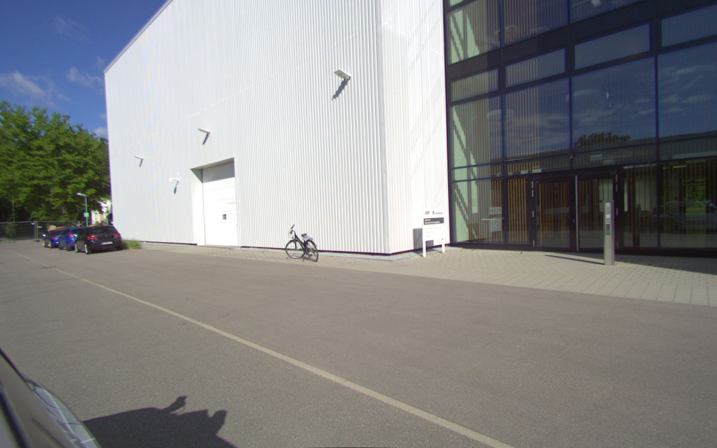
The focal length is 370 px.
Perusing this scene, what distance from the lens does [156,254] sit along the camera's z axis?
18.6 meters

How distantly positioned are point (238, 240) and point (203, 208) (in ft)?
17.7

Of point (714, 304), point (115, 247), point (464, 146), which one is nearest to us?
point (714, 304)

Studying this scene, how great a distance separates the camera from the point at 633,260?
9.51m

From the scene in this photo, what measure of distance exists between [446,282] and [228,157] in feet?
46.0

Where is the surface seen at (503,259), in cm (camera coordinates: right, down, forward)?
(429, 103, 1063)

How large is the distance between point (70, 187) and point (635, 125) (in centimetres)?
5580

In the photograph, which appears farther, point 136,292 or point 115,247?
point 115,247

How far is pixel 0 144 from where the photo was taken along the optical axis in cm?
4012

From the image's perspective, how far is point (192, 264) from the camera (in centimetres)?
1360

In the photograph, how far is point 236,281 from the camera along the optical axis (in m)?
9.42

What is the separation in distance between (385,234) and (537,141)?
5779 mm

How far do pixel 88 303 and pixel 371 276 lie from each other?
5.96 meters

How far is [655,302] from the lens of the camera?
5516mm

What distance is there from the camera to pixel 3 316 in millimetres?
6480

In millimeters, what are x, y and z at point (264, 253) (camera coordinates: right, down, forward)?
(-3676, 1239, 15543)

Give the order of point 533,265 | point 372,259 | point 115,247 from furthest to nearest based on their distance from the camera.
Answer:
point 115,247 → point 372,259 → point 533,265

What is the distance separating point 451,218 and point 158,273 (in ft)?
34.2

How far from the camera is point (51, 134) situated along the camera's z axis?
41.9 meters

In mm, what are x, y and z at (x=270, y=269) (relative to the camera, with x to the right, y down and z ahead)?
(-2436, 1341, 11005)

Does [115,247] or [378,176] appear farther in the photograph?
[115,247]

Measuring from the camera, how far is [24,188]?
4204cm

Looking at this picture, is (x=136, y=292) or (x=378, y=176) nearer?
(x=136, y=292)
